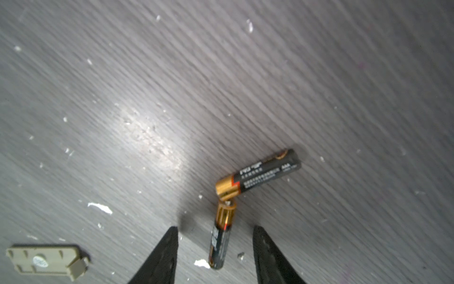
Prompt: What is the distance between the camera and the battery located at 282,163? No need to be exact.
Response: About 8 cm from the camera.

